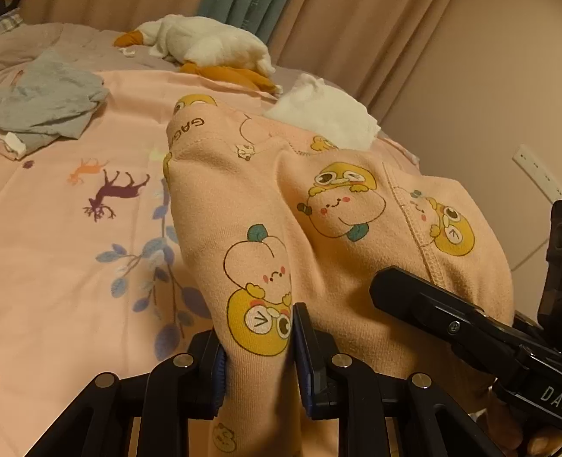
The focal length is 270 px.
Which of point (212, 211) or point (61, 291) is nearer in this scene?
point (212, 211)

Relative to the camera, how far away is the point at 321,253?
0.407 feet

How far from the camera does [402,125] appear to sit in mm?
1327

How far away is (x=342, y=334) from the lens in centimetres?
10.9

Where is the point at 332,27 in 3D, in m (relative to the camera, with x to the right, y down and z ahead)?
(0.279, -1.030, 1.045)

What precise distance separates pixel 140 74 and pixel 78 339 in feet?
1.815

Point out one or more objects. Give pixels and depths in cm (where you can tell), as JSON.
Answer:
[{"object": "white goose plush", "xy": [202, 43], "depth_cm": 60.4}, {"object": "folded white cloth", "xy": [326, 113], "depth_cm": 58.0}, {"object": "pink printed sheet", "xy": [29, 223]}, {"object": "peach cartoon-print garment", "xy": [336, 214], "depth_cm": 12.4}, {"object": "grey garment", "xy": [45, 105]}]

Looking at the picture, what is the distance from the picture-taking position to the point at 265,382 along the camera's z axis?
80 millimetres

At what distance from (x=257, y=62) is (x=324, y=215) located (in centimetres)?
73.9

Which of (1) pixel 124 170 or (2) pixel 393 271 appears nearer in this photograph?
(2) pixel 393 271

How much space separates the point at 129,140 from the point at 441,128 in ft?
4.474

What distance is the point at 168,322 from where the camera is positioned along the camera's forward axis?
0.236 m

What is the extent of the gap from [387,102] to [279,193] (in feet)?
5.156

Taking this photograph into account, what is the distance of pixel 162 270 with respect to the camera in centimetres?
27.5

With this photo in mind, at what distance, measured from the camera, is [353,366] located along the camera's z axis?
0.236 feet

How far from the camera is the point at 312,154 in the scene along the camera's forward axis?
6.09 inches

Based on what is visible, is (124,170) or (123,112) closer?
(124,170)

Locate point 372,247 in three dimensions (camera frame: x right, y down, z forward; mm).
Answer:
(41, 8, 113)
